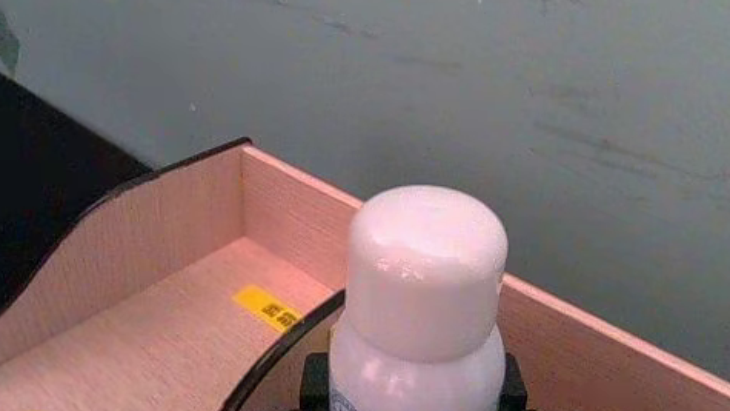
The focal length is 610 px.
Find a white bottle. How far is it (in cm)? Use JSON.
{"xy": [417, 308], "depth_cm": 11.8}
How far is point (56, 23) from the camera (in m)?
0.57
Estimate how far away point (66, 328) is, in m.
0.26
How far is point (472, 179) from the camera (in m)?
0.33
